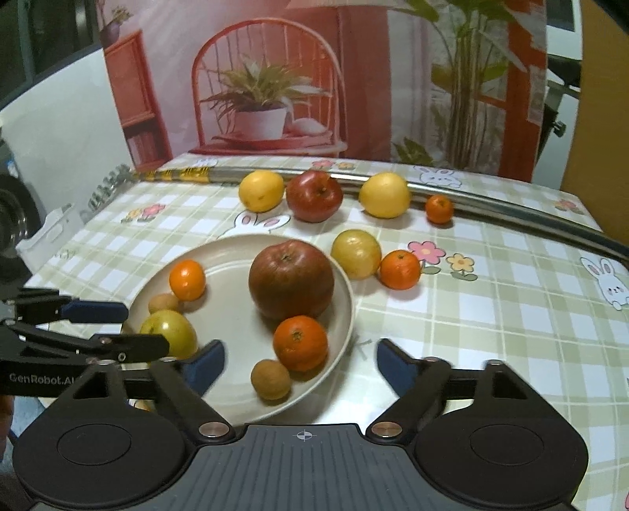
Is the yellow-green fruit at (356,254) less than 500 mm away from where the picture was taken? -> Yes
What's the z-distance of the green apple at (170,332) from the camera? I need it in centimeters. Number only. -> 19.0
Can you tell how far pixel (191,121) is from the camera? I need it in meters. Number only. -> 0.733
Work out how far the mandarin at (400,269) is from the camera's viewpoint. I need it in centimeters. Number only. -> 24.8
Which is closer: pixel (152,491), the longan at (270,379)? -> pixel (152,491)
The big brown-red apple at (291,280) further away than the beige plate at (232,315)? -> No
